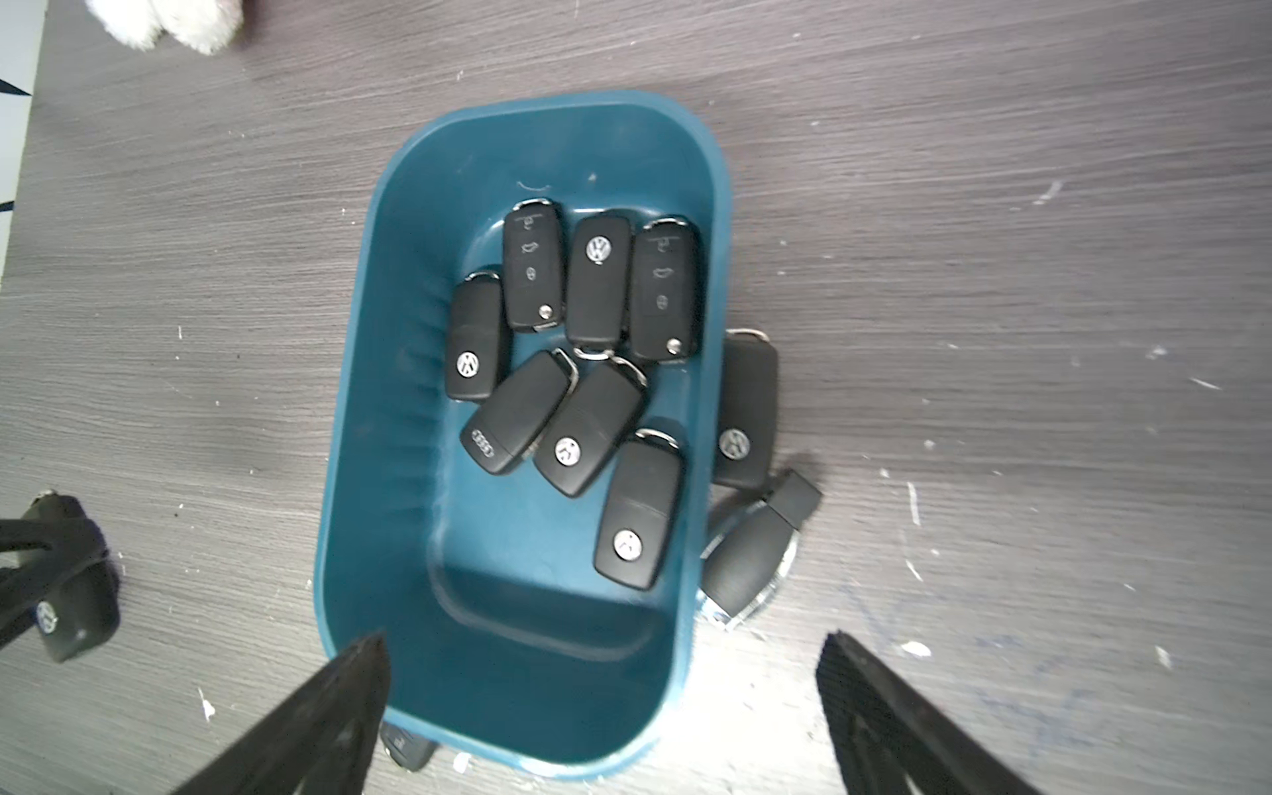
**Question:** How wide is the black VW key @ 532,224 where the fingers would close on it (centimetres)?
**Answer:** 3.3 centimetres

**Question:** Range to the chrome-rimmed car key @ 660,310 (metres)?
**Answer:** 0.212 metres

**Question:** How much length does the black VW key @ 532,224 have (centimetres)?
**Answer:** 6.6 centimetres

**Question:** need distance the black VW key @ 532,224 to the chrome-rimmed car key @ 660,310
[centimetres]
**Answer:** 8.3 centimetres

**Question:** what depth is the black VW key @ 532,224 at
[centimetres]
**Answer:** 23.4 centimetres

